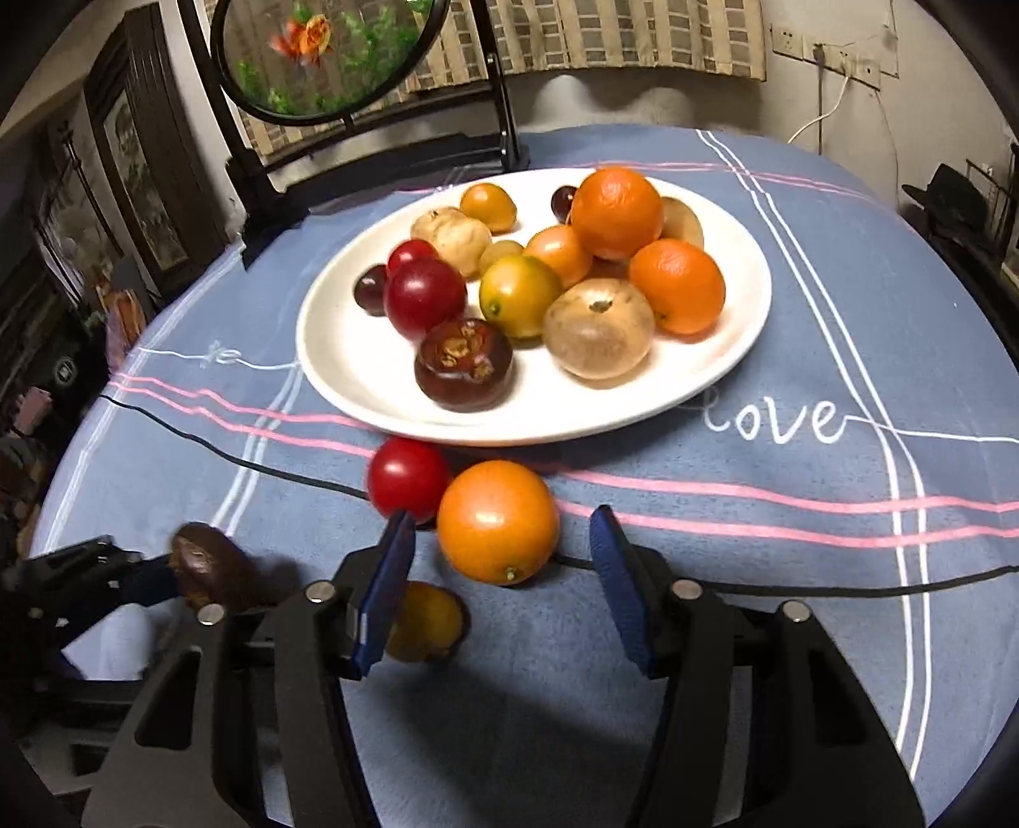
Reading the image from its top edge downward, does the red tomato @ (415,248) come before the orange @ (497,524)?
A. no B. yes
B.
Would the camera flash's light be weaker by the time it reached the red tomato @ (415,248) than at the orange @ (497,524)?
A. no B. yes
B.
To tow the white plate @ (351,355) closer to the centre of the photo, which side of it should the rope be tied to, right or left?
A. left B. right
B.
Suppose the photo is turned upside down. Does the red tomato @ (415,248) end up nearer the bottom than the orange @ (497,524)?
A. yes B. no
A.
